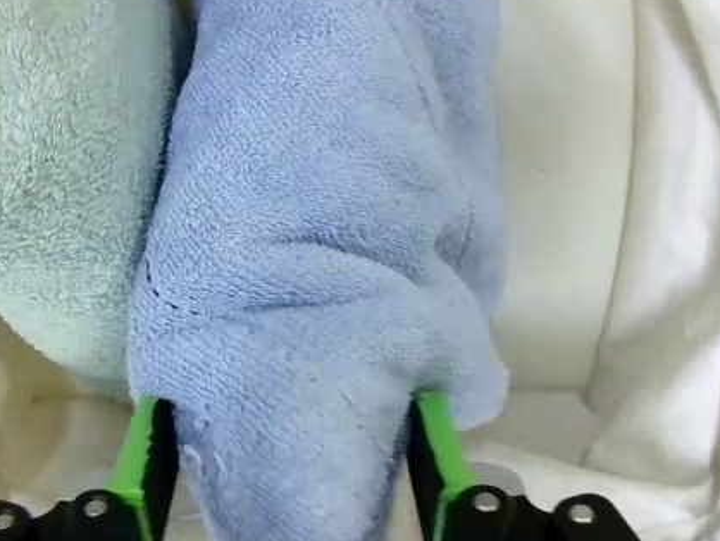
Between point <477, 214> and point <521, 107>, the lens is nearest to point <477, 214>.
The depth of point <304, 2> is 12.1 centimetres.
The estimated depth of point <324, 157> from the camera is 12.0 centimetres.
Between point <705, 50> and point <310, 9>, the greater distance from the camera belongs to point <705, 50>.
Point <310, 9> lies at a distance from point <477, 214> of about 6.4 centimetres.
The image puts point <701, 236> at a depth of 21.6 centimetres.
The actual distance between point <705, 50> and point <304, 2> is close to 14.4 centimetres.
